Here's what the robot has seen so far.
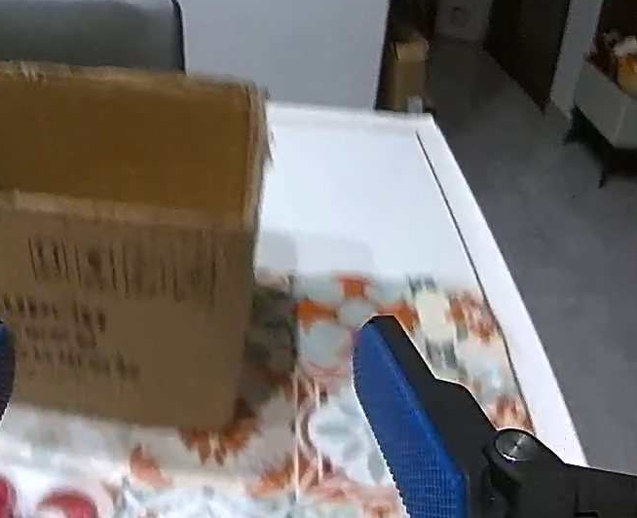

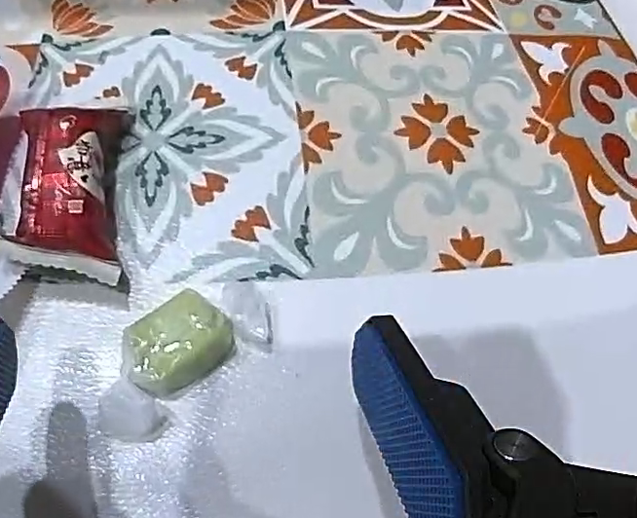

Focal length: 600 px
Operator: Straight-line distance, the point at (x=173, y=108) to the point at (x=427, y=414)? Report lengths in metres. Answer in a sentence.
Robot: It comes to 0.13 m.
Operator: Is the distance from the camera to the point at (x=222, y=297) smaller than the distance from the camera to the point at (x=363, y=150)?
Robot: Yes.
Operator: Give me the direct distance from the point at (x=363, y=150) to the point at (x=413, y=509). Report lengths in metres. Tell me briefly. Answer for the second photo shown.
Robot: Just about 0.12 m.
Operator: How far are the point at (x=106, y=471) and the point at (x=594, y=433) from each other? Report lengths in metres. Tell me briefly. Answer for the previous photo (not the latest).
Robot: roughly 1.27 m
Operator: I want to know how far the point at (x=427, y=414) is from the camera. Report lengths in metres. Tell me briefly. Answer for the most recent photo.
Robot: Around 0.09 m.
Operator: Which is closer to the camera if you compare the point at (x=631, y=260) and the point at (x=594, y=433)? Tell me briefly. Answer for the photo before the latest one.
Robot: Looks like the point at (x=594, y=433).
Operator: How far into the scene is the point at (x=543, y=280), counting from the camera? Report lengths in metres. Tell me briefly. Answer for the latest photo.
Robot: Depth: 0.17 m.
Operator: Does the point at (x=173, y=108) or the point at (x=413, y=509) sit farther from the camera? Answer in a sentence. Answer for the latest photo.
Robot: The point at (x=173, y=108) sits farther back.
